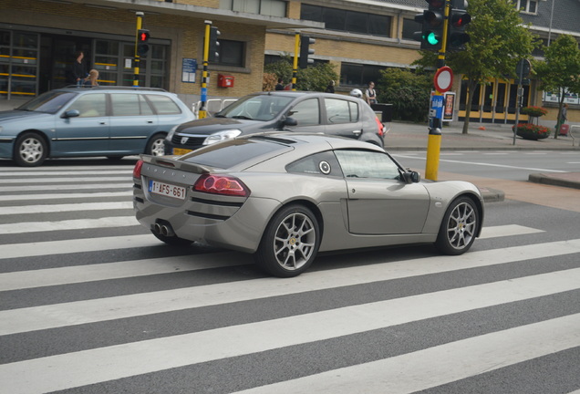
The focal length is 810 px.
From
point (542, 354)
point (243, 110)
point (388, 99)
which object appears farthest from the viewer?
point (388, 99)

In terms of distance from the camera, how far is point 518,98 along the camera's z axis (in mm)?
34406

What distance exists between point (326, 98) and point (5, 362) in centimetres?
1120

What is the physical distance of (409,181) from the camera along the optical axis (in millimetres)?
8500

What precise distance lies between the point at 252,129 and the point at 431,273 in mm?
6738

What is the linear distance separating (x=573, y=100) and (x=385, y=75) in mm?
19653

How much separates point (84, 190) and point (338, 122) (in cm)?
516

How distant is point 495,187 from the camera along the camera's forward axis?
16.9 metres

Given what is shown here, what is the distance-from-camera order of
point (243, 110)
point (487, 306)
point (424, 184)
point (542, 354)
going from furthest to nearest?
point (243, 110)
point (424, 184)
point (487, 306)
point (542, 354)

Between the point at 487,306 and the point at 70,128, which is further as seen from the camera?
the point at 70,128

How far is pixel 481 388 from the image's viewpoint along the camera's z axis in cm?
481

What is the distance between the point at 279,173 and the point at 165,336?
245cm

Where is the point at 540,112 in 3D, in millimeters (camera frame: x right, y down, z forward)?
(15512, -5227, 50125)

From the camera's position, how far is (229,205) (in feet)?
23.1

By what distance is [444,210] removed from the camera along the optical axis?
883 cm

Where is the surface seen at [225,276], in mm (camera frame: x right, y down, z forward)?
(-577, 716, 7258)

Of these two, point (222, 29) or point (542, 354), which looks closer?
point (542, 354)

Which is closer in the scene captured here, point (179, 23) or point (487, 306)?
point (487, 306)

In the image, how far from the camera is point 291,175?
750 cm

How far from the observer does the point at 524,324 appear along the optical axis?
20.8 ft

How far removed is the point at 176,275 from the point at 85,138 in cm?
930

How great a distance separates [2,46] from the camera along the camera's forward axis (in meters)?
29.5

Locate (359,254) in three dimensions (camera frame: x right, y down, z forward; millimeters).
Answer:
(755, 627, 8758)
